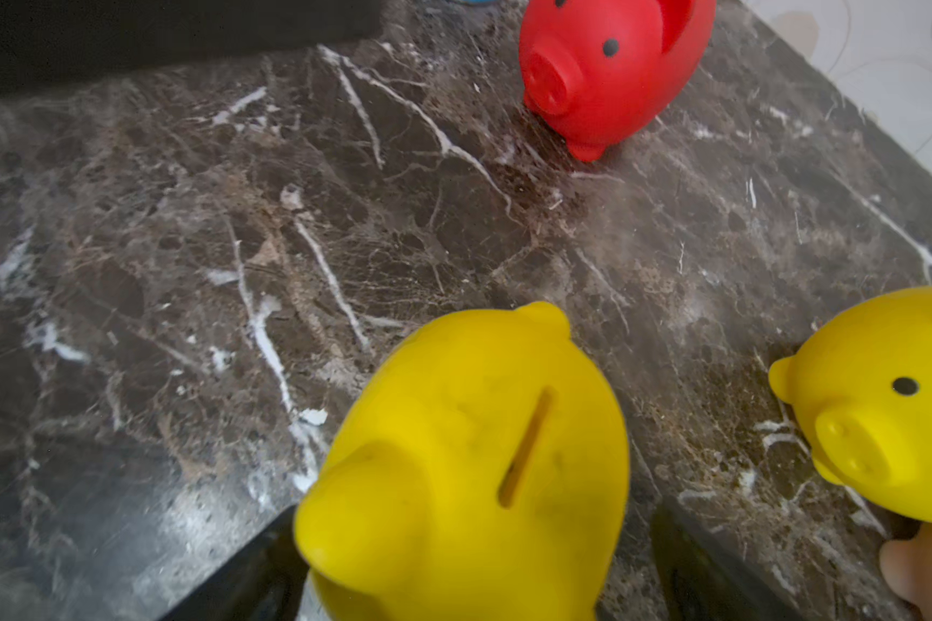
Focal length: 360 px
offset fingertips→the red piggy bank seen at (611, 52), gripper frame, all three axes
Answer in millimetres.
=> Move the gripper 65 millimeters to the right, 118 millimeters up and 161 millimeters forward.
How far is the yellow piggy bank seen at (892, 381) from the end of the gripper fingers? Answer in millimetres.
=> Approximately 194 millimeters.
